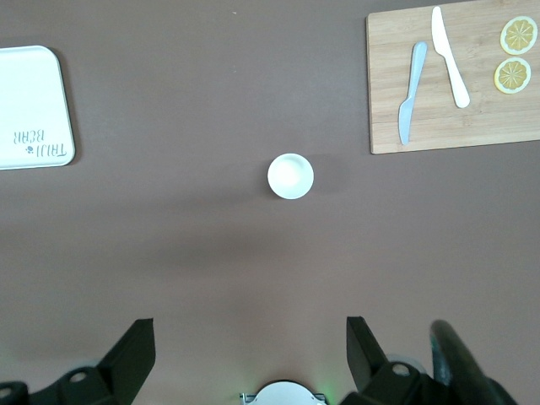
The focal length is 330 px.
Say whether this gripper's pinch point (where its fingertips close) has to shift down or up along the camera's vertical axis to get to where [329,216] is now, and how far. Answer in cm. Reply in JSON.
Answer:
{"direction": "up", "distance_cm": 3.5}

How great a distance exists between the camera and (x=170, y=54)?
23.31 inches

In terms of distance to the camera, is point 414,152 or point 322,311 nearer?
point 414,152

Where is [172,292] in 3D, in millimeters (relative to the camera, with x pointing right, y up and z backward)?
(-210, -187, -687)

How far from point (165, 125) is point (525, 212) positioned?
0.700 m

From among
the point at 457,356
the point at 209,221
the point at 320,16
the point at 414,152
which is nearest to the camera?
the point at 457,356

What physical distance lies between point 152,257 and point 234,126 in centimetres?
31.9

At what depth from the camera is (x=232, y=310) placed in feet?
2.255

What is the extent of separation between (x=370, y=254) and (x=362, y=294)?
0.289 ft

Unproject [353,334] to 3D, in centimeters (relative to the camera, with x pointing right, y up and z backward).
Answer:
(3.4, -5.4, -13.5)

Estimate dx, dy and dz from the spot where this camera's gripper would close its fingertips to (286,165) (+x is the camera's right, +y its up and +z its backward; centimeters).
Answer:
(3.4, 12.2, -37.4)

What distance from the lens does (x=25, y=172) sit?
654mm

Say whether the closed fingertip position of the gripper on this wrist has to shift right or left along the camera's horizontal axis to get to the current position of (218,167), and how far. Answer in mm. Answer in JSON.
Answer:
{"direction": "left", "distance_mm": 93}

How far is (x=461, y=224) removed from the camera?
2.043 ft

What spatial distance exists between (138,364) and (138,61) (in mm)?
602

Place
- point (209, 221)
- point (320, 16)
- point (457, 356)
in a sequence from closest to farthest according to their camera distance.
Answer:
point (457, 356), point (320, 16), point (209, 221)

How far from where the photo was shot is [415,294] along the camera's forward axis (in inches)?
25.84

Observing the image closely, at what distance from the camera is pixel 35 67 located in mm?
604

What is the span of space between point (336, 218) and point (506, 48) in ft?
1.348

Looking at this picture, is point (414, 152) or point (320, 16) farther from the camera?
point (414, 152)

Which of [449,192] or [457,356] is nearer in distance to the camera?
[457,356]

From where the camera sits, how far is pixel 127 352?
0.122 m

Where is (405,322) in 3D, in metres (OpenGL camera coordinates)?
(0.275, -0.246, -0.670)

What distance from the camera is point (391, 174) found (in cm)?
61.2

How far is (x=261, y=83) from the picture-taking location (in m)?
0.593

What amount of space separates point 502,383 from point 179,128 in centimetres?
84.6

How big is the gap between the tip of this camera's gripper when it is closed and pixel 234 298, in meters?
0.540
